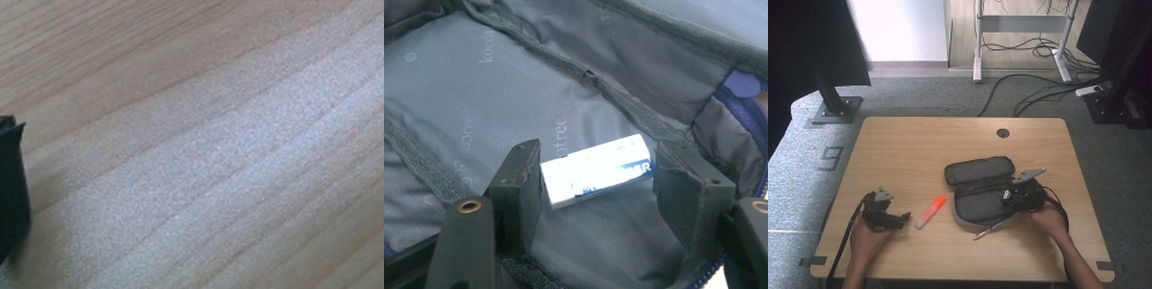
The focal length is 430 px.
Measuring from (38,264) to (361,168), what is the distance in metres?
0.076

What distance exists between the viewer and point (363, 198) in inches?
3.83

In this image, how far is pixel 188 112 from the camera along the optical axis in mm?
106

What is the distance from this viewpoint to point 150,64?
0.112m

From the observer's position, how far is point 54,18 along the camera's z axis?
0.388 ft

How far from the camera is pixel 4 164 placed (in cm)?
7.7

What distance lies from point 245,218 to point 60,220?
41 millimetres

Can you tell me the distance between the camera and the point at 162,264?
0.307ft

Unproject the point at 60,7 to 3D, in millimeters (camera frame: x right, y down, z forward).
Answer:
(-36, -38, 120)

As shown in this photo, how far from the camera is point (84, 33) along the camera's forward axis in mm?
116

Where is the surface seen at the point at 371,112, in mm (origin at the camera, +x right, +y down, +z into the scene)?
(44, -8, 105)

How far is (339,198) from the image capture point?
0.097 metres

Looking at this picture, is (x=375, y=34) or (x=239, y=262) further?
(x=375, y=34)

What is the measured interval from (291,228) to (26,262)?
0.058 meters

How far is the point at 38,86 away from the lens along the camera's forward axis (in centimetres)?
11.1

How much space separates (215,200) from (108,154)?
0.091ft

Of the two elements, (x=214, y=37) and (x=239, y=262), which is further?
(x=214, y=37)

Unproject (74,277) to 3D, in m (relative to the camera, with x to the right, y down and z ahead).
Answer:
(-0.025, 0.028, 0.093)

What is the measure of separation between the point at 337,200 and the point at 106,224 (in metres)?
0.052
